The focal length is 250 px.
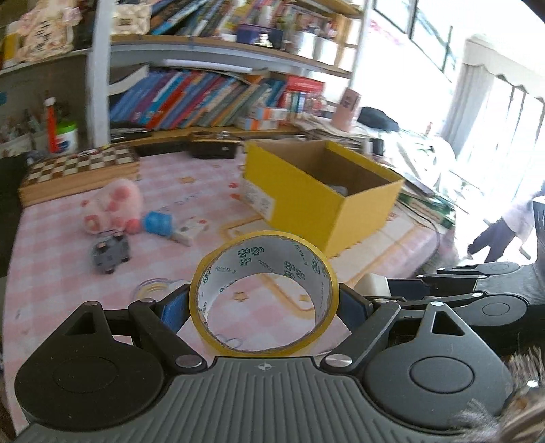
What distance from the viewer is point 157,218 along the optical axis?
369 millimetres

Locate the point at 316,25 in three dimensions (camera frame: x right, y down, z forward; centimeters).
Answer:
(20.2, -75.5, 71.9)

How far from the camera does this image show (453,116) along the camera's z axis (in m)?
2.620

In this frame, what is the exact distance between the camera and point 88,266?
29.2cm

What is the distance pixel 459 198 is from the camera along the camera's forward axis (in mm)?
1887

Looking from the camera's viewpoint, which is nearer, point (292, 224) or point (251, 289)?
point (251, 289)

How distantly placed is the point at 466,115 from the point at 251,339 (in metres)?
4.043

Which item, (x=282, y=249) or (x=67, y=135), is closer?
(x=282, y=249)

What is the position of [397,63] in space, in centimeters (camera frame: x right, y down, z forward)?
(102.9, -124.7, 145.1)

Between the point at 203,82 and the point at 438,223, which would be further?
the point at 203,82

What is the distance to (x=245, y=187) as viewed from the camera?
0.478 metres

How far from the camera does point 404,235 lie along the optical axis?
0.505 m

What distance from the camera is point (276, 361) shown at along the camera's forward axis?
0.201 ft

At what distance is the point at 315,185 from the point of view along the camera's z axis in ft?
1.133

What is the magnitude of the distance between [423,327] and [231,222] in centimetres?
38.6

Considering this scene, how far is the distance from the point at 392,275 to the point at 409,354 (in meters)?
0.393

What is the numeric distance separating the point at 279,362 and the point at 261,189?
395mm

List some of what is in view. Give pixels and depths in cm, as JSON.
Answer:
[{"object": "toy car", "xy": [111, 252], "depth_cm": 28.4}]
